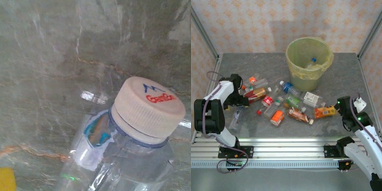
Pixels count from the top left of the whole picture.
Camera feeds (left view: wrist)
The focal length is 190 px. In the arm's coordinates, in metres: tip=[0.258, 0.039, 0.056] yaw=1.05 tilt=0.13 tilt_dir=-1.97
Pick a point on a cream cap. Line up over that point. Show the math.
Cream cap: at (146, 107)
Going straight down, the gripper lands at: (107, 171)
Offset right in the image ≈ 0.017 m
Offset up in the image ≈ 0.035 m
Image right, in the arm's axes = (cos(yaw), sin(yaw)) = (cos(1.05), sin(1.05)) = (0.498, 0.867)
Image up, in the arm's axes = (-sin(yaw), cos(yaw)) = (-0.867, 0.498)
Move = offset right · image right + offset up · image up = 0.017 · (0.498, 0.867) + 0.035 · (-0.867, 0.498) = (-0.022, 0.032) m
Target = tip + move = (0.258, 0.039) + (-0.022, 0.032) = (0.236, 0.071) m
Length of the move = √((-0.022)² + 0.032²) = 0.039 m
Lined up before moving (within 0.02 m)? 0.039 ≥ 0.02, so no
